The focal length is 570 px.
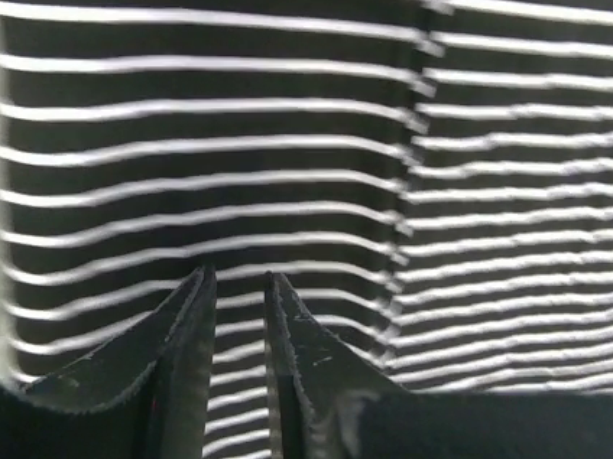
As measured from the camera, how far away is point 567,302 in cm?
24.1

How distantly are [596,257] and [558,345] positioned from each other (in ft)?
0.144

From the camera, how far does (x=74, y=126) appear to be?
0.124m

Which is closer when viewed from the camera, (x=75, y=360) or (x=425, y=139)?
(x=75, y=360)

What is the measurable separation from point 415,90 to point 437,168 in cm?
2.8

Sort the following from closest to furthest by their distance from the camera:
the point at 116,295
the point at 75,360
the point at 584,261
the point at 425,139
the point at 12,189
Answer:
1. the point at 75,360
2. the point at 12,189
3. the point at 116,295
4. the point at 425,139
5. the point at 584,261

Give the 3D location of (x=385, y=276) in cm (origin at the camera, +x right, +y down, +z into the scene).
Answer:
(2.6, 1.5, 19.0)

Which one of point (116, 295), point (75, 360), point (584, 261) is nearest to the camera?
point (75, 360)

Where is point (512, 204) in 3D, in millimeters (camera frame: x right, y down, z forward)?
(70, -9, 200)

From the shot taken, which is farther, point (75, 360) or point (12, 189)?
point (12, 189)

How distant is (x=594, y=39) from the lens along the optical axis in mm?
180

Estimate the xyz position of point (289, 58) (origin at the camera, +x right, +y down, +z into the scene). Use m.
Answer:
(-0.004, -0.042, 0.139)

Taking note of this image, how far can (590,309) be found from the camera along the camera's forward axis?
25.1cm

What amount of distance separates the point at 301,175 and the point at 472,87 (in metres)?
0.058

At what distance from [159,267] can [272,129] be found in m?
0.048

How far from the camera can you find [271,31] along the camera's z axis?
13.4 centimetres

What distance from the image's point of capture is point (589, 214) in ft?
0.721

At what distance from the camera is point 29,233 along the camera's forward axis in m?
0.131

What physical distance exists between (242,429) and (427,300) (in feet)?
0.259

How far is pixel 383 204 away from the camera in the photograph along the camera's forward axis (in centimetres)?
17.5

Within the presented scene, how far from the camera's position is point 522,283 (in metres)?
0.223

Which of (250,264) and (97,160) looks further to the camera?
(250,264)

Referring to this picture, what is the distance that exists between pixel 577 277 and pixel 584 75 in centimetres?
8.8
